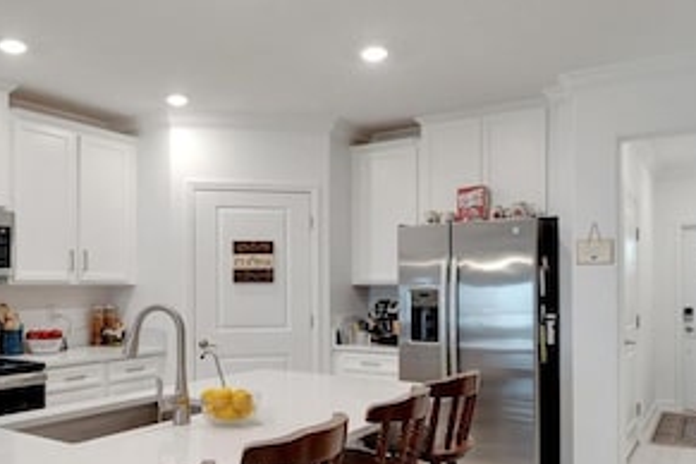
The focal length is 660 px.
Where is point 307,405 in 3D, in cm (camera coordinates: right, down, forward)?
(-15, 64, 235)

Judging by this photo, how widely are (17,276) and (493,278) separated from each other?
9.48 feet

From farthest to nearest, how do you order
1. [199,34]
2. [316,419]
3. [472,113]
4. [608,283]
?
[472,113]
[608,283]
[199,34]
[316,419]

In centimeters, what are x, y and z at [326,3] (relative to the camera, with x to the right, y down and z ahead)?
(-11, -96, 291)

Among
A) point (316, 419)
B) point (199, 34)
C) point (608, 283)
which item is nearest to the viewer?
point (316, 419)

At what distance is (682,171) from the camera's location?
693cm

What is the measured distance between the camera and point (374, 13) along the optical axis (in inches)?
120

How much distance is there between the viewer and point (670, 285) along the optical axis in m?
7.02

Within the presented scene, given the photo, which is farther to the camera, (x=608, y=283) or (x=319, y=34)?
(x=608, y=283)

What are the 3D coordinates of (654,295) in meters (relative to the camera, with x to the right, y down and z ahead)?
(3.04, 0.67, 6.88)

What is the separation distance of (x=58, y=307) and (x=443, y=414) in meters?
2.70

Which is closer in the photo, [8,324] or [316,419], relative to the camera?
[316,419]

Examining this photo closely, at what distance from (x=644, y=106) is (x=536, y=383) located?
1.66 m

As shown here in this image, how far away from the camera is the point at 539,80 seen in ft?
13.3

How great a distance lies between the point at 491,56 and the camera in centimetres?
362

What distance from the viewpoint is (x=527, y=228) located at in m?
4.05

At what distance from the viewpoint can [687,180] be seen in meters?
7.02

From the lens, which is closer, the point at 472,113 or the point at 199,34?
the point at 199,34

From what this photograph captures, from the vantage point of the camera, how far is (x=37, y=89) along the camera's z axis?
3.97 metres

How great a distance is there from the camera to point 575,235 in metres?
3.94

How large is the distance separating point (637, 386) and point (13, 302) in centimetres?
481

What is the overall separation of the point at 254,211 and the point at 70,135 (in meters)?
1.31

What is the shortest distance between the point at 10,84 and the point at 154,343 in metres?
1.88
